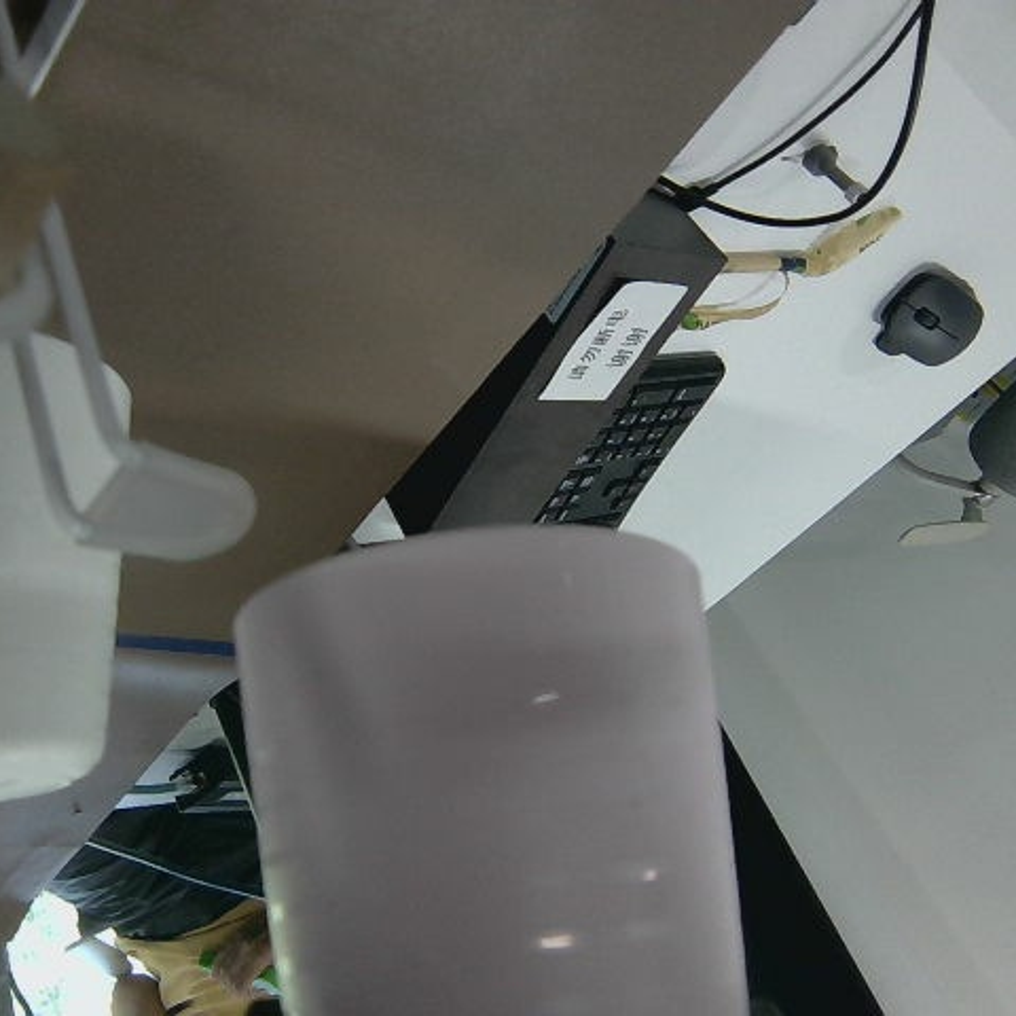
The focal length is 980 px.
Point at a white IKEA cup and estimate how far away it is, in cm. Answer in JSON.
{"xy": [481, 703], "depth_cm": 11.7}
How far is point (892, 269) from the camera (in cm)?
69.3
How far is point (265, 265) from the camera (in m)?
0.324
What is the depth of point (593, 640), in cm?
12.2
